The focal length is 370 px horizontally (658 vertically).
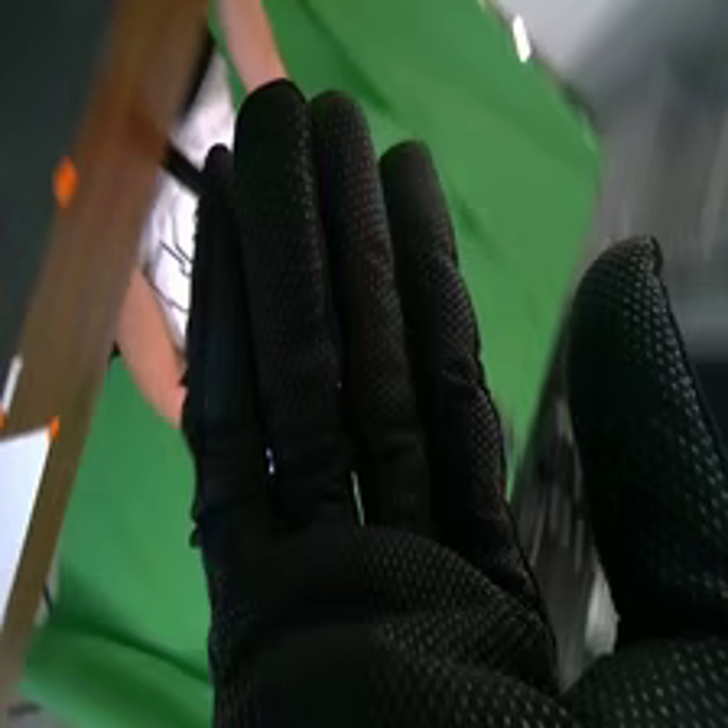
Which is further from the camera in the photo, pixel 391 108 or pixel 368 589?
pixel 391 108

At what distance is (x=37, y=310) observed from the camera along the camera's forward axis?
27.6cm

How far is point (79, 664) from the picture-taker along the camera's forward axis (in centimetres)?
116.6

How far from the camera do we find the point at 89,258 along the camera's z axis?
0.320 metres

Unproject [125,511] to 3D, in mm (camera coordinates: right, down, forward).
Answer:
(-769, 269, 1156)

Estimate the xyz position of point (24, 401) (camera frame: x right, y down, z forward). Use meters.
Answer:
(-0.269, 0.018, 0.286)

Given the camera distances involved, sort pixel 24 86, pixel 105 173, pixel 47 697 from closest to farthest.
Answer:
pixel 24 86, pixel 105 173, pixel 47 697

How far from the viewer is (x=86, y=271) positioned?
0.322m

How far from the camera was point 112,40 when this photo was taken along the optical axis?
0.928 feet

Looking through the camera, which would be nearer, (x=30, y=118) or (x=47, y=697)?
(x=30, y=118)

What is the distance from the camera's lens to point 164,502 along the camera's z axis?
3.845ft

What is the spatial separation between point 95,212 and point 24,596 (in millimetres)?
223

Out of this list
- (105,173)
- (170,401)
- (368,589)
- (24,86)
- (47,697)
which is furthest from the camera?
(47,697)

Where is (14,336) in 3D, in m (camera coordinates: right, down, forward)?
(-0.253, -0.010, 0.262)

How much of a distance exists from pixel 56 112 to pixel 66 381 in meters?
0.149

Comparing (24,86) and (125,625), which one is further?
(125,625)

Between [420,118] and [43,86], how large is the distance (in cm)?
117.8

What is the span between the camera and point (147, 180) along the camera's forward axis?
0.380 metres

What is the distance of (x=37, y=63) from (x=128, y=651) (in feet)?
4.327

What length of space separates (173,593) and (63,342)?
107.5cm

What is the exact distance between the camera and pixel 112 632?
3.936 feet

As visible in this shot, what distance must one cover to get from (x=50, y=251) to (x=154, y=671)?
1237mm

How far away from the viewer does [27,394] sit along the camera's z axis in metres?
0.288
